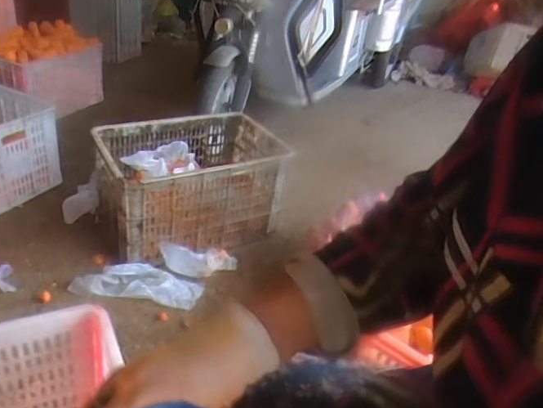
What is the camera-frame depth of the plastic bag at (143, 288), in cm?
124.5
